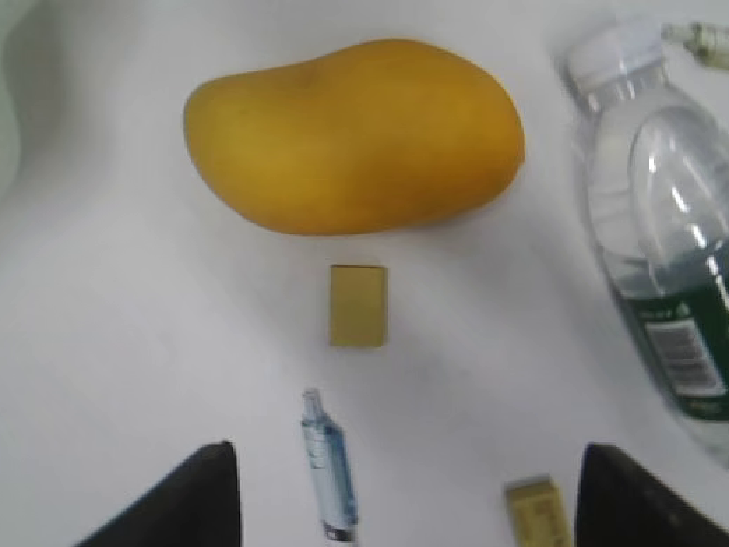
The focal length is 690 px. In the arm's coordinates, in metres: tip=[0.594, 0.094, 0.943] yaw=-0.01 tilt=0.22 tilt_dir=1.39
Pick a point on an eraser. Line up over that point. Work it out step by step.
Eraser: at (356, 285)
Going straight down, the gripper lands at: (385, 332)
Gap right in the image ≈ -0.011 m
Gap up in the image ≈ 0.019 m
Image right, in the arm's axes = (cos(yaw), sin(yaw)) = (cos(-0.01), sin(-0.01)) = (1.000, -0.010)
Image up, in the arm's axes = (-sin(yaw), cos(yaw)) = (0.010, 1.000)
Move = gap right · image right + gap up · image up = -0.011 · (1.000, -0.010) + 0.019 · (0.010, 1.000) = (-0.011, 0.019) m
New position = tip + move = (0.594, 0.094) + (-0.011, 0.019) = (0.583, 0.113) m
Distance to move = √((-0.011)² + 0.019²) = 0.022 m
Lined up before the move (within 0.02 m)? 0.022 ≥ 0.02, so no
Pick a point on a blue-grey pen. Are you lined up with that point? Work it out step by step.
Blue-grey pen: at (326, 443)
Going straight down, the gripper lands at: (385, 332)
Gap right in the image ≈ -0.024 m
Gap up in the image ≈ -0.046 m
Image right, in the arm's axes = (cos(yaw), sin(yaw)) = (cos(-0.01), sin(-0.01)) = (1.000, -0.010)
Image up, in the arm's axes = (-sin(yaw), cos(yaw)) = (0.010, 1.000)
Move = gap right · image right + gap up · image up = -0.024 · (1.000, -0.010) + (-0.046) · (0.010, 1.000) = (-0.024, -0.046) m
New position = tip + move = (0.594, 0.094) + (-0.024, -0.046) = (0.570, 0.048) m
Distance to move = √((-0.024)² + (-0.046)²) = 0.052 m
Lined up (within 0.02 m)? 0.052 ≥ 0.02, so no
